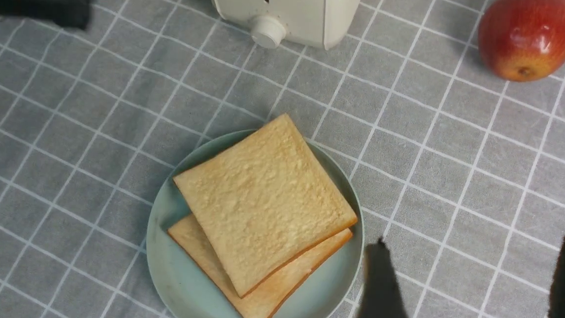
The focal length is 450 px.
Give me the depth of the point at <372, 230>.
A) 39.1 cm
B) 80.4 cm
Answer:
A) 39.1 cm
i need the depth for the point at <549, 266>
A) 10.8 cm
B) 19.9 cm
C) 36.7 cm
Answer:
C) 36.7 cm
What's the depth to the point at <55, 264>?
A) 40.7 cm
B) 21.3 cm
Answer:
A) 40.7 cm
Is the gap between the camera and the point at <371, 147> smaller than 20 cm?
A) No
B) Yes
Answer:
A) No
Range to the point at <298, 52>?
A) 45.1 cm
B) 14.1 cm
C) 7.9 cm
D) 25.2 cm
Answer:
A) 45.1 cm
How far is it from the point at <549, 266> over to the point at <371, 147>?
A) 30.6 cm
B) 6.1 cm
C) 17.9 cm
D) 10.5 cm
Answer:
C) 17.9 cm
